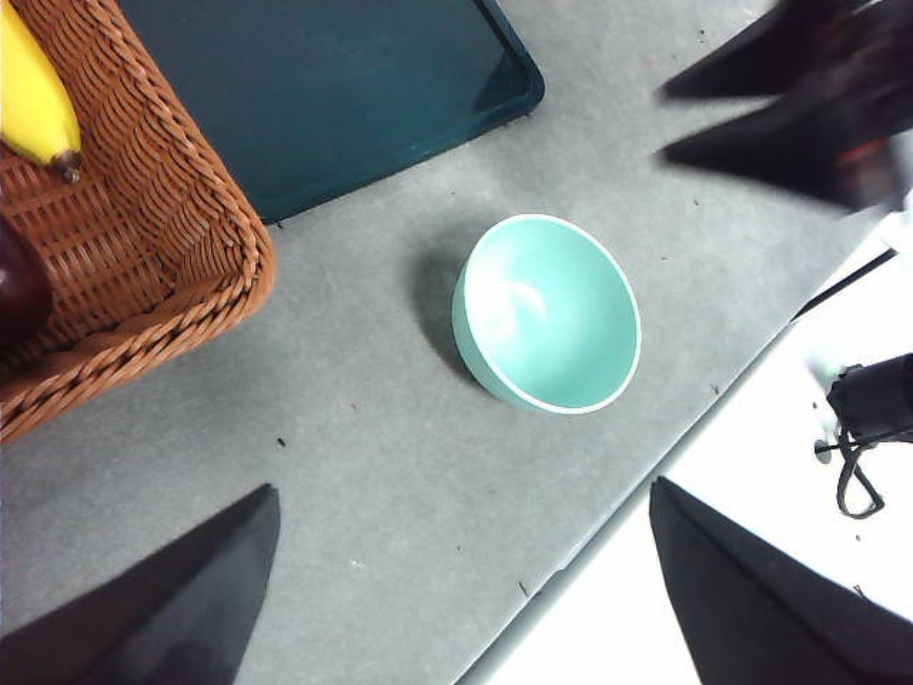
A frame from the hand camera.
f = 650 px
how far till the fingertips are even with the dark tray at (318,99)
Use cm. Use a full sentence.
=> In the gripper's forward direction, the gap from the tips to the dark tray at (318,99) measures 32.2 centimetres.
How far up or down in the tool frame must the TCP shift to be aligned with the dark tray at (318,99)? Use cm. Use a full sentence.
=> The gripper's vertical error to the dark tray at (318,99), expressed in its own frame, is 7.2 centimetres up.
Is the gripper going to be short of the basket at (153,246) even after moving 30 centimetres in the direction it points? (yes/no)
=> no
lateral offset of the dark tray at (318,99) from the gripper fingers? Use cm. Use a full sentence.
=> The off-center distance of the dark tray at (318,99) from the gripper centerline is 9.2 centimetres left.
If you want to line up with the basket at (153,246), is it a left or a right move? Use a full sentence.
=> With the gripper as reference, the basket at (153,246) sits to the left.
